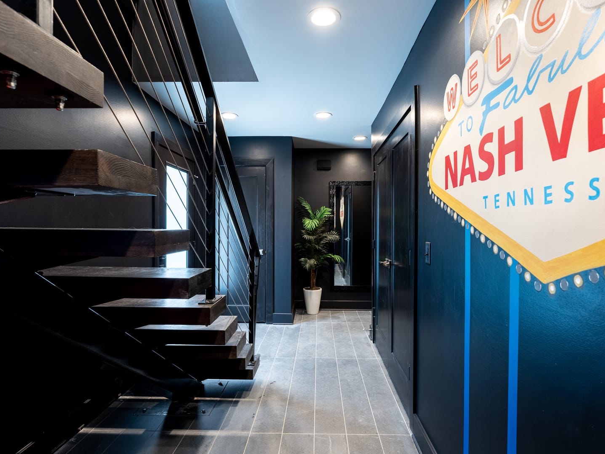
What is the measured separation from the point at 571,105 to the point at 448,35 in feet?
3.20

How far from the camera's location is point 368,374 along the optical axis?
2691mm

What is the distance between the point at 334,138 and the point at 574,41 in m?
3.68

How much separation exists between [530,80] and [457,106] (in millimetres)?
500

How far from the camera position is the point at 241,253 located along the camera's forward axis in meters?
4.32

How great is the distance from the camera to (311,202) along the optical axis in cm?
494

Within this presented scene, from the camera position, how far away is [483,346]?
1166 mm

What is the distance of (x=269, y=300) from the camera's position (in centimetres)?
419

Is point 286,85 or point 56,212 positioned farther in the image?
point 286,85

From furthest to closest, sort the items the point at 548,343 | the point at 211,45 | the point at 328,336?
the point at 328,336
the point at 211,45
the point at 548,343

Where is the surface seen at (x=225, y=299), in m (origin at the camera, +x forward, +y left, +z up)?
(1.59, 0.38, -0.36)

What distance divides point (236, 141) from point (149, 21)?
211 cm

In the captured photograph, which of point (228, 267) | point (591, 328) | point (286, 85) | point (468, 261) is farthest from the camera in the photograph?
point (228, 267)

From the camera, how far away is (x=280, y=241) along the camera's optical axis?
4.22 m

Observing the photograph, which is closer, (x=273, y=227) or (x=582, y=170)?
(x=582, y=170)

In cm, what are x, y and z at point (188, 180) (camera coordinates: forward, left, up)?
(377, 132, 54)

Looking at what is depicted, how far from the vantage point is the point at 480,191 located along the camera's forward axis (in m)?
1.17

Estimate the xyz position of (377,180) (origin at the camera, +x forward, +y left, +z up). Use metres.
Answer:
(3.31, -0.79, 0.48)

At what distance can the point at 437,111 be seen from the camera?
5.35 feet

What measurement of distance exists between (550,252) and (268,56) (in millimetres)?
2088

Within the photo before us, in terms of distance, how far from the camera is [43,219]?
5.73 feet

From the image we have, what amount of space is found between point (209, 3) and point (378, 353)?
124 inches
